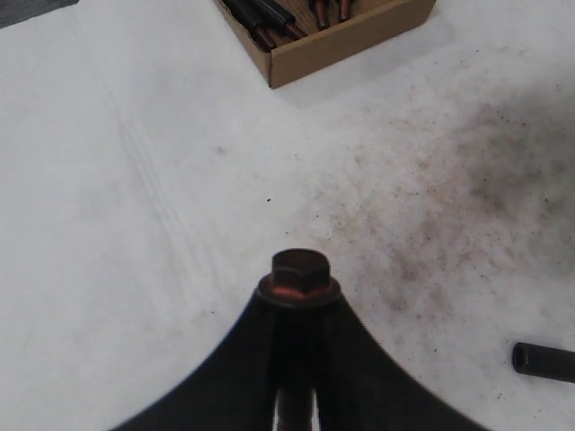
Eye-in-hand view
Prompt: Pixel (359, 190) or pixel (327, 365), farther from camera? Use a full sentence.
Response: Comparing pixel (327, 365) and pixel (359, 190), the more distant object is pixel (359, 190).

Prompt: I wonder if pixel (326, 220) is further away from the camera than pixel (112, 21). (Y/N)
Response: N

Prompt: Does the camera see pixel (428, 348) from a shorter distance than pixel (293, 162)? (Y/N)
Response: Y

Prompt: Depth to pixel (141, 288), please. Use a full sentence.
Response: Pixel (141, 288) appears at a camera distance of 284 millimetres.

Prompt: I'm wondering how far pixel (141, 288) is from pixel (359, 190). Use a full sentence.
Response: The real-world distance between pixel (359, 190) and pixel (141, 288) is approximately 161 millimetres.

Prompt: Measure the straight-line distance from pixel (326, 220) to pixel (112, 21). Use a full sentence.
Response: The distance from pixel (326, 220) to pixel (112, 21) is 249 millimetres.

